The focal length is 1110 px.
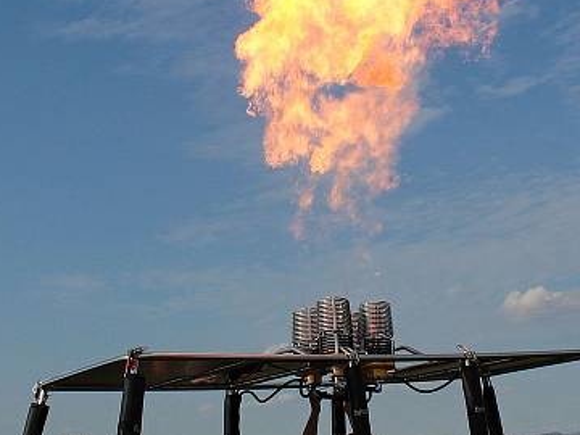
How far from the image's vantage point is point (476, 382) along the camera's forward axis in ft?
22.7

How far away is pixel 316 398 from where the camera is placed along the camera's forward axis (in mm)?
7553

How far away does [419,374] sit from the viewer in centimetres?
813

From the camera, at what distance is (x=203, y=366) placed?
7006mm

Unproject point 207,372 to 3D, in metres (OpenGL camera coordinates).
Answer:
(-0.54, -1.03, -7.45)

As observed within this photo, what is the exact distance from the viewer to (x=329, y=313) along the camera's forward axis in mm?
6985

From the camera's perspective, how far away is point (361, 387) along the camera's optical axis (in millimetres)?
6364

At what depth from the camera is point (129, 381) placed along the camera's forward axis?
228 inches

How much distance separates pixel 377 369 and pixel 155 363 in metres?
1.91

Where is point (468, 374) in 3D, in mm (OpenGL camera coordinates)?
(1115, -988, -6926)

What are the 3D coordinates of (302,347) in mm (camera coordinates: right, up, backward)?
(81, -808, -6958)

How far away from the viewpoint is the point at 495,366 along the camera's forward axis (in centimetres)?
806

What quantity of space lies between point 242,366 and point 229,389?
91 cm

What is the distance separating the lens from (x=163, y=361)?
632cm
